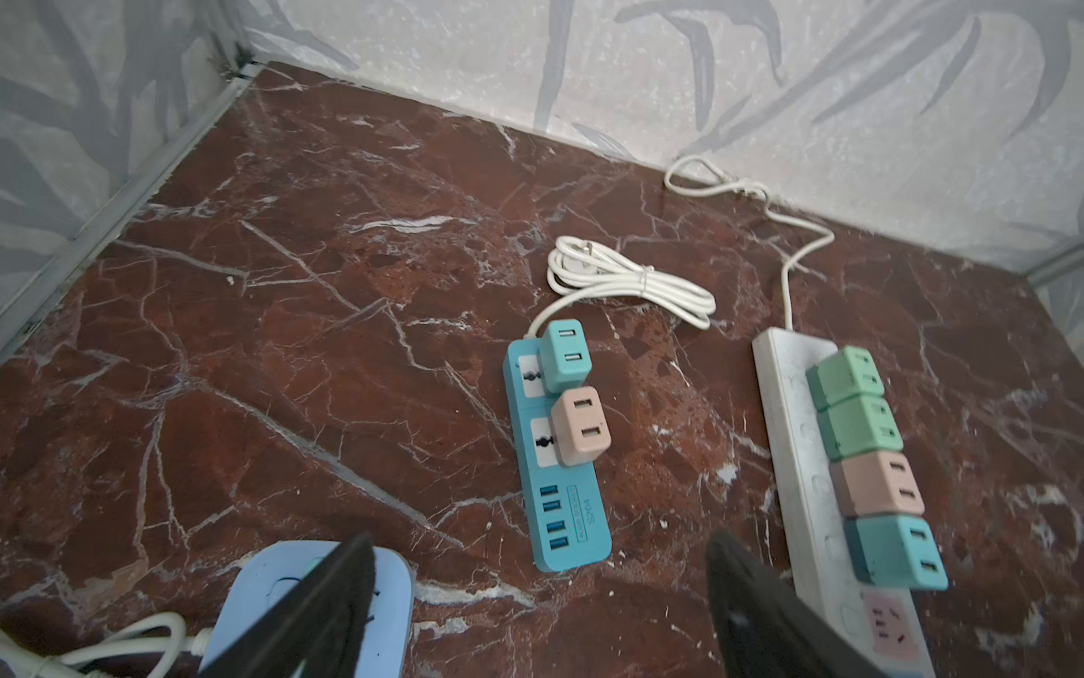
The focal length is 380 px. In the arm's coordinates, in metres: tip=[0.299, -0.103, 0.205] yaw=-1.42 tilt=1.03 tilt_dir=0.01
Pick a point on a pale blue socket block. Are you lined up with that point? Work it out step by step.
Pale blue socket block: at (387, 592)
Going straight down, the gripper lands at: (470, 575)
Offset right in the picture ≈ -0.050 m
Offset up in the picture ≈ -0.009 m
Picture right, in the arm's axes = (cos(yaw), sin(yaw)) = (cos(-1.42), sin(-1.42)) = (0.150, -0.989)
Picture up, in the arm's axes = (-sin(yaw), cos(yaw)) = (0.989, 0.150)
Move = offset right × picture right + offset up × picture up = -0.050 × (0.150, -0.989) + (-0.009) × (0.989, 0.150) = (-0.016, 0.048) m
Target = tip + move = (0.299, -0.103) + (-0.016, 0.048) = (0.283, -0.055) m
Length of the move = √((-0.016)² + 0.048²) = 0.051 m
Lined up (within 0.02 m)? 0.051 ≥ 0.02, so no
